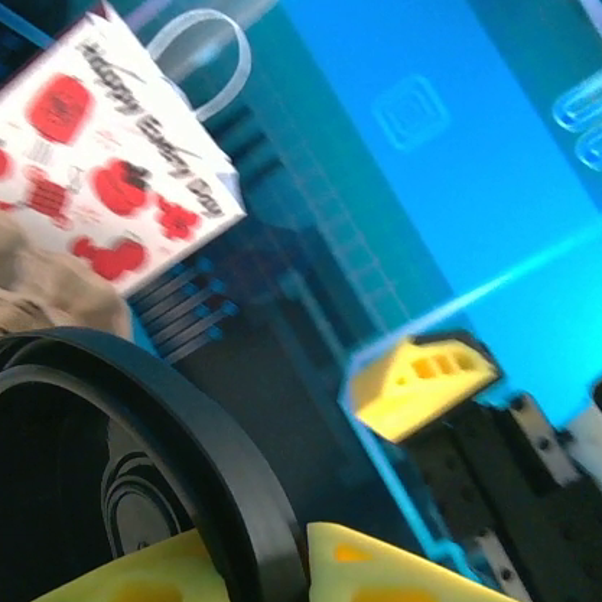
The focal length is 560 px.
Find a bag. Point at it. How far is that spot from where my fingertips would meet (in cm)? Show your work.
Where the fingertips would meet: pixel (276, 552), depth ≈ 9.3 cm
Bag: pixel (90, 150), depth ≈ 50.7 cm
Forward = object depth − fingertip depth = 50.7 − 9.3 = 41.4 cm
Right of the fingertips ≈ -16.3 cm
Down from the fingertips ≈ -21.1 cm
Straight-line distance = √(forward² + right² + down²) = √(41.4² + (-16.3)² + (-21.1)²) = 49.2 cm
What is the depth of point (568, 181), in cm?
67.9
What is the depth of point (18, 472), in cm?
12.4
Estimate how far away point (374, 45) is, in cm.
72.9
